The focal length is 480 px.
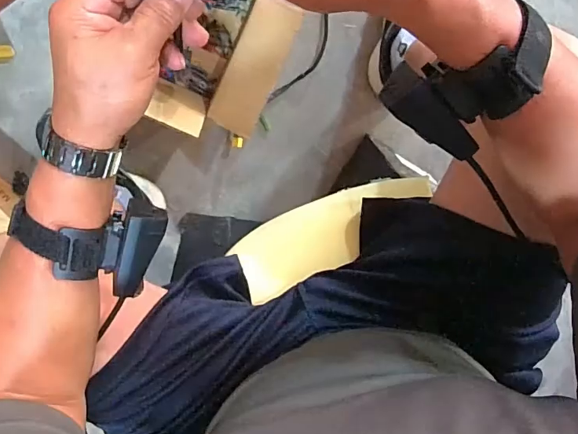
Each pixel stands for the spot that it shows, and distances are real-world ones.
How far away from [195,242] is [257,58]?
1.003 ft

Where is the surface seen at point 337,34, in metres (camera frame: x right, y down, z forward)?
(0.084, -0.285, 0.729)

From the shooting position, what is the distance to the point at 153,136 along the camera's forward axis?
76.7 centimetres

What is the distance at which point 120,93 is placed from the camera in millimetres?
248

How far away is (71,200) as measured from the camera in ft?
0.899

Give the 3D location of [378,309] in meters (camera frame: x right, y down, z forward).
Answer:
(0.091, 0.092, 0.471)

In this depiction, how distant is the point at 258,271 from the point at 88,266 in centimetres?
27.5

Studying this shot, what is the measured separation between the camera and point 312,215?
56.9cm

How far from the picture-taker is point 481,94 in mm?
254

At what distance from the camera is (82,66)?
0.780ft

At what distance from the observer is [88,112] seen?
0.250m

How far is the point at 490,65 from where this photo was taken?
0.776ft

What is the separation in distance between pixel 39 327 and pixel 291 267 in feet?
1.040

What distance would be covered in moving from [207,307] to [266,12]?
37.0cm

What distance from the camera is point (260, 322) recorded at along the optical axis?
48.4 cm

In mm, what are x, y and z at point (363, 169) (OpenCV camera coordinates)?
(133, -82, 856)
